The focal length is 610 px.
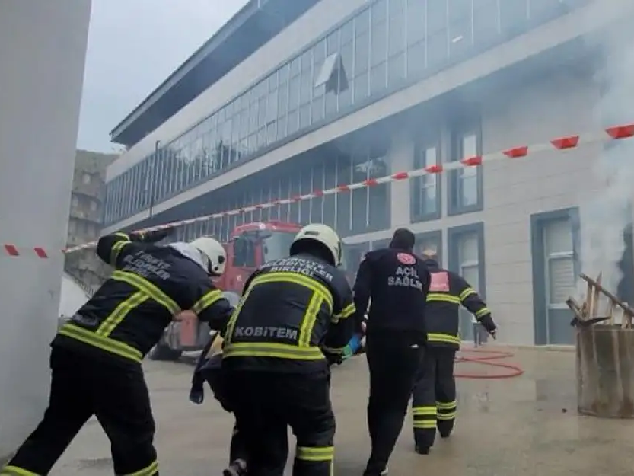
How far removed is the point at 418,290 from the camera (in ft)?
12.4

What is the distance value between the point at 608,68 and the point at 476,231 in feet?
14.1

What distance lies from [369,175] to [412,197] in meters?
1.88

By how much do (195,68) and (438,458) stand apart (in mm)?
27308

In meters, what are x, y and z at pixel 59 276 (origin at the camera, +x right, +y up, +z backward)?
(-1.64, -0.24, -3.98)

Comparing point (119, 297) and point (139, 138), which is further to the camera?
point (139, 138)

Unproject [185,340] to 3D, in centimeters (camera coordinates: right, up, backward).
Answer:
(-240, -186, -1127)

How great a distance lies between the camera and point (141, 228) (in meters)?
31.4

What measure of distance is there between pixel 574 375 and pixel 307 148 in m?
11.6

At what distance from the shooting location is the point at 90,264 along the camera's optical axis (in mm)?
39701

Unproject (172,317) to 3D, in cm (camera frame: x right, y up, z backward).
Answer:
(-69, -38, -294)

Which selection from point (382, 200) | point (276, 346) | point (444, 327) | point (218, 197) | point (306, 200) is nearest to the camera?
point (276, 346)

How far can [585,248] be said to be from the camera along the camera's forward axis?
1078 cm

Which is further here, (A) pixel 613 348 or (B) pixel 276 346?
(A) pixel 613 348

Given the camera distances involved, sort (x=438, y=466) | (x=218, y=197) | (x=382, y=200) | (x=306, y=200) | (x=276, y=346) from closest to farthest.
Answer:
(x=276, y=346) → (x=438, y=466) → (x=382, y=200) → (x=306, y=200) → (x=218, y=197)

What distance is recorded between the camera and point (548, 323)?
37.9 feet

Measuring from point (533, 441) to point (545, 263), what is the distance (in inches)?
314

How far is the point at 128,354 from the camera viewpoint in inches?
107

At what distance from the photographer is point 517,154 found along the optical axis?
496 cm

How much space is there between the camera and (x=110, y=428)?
8.80 ft

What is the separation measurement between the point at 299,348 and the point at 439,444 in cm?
224

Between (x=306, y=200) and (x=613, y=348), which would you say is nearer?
(x=613, y=348)

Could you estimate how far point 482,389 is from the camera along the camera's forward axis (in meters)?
7.04
